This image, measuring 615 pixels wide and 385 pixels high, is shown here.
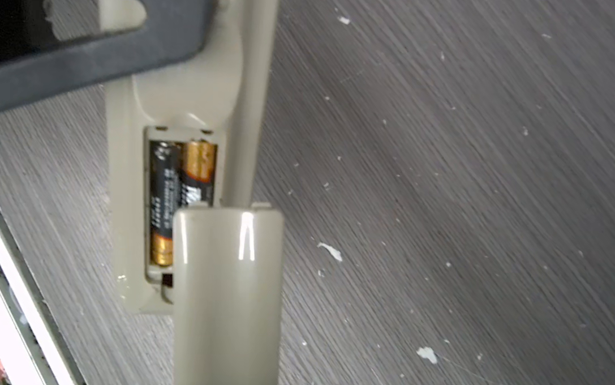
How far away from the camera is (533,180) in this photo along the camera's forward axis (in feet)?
0.819

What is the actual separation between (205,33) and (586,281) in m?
0.249

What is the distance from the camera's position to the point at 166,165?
11.2cm

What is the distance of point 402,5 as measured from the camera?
0.252 m

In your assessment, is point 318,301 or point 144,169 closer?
point 144,169

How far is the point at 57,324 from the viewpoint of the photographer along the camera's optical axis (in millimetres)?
224

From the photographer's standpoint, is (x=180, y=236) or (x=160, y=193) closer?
(x=180, y=236)

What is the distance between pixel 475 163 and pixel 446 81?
0.161 ft

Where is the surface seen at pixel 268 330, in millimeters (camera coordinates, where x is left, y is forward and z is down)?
(9, 84, 29)

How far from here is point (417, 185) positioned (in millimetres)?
245

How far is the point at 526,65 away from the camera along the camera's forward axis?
0.253m

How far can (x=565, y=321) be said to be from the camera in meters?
0.246

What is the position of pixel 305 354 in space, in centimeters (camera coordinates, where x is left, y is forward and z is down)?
(0.4, 23.4, 9.1)

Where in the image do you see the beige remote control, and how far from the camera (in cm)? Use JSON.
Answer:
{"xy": [194, 82], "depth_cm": 10.1}

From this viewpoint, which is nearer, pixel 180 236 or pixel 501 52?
pixel 180 236

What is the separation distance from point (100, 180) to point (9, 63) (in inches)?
6.56

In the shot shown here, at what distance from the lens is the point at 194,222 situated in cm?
7.8

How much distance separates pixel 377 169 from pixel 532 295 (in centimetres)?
10.5

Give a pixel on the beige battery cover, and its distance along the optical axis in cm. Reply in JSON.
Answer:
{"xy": [227, 317], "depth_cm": 8.1}
